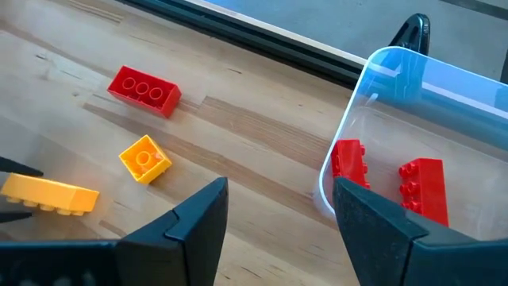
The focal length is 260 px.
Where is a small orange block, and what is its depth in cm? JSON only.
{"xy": [145, 160], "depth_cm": 23.8}
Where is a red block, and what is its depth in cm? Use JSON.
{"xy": [151, 94], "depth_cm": 25.6}
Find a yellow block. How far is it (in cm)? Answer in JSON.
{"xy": [48, 194], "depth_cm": 22.0}
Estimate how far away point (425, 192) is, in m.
0.205
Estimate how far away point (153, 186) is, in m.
0.248
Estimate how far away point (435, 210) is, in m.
0.201
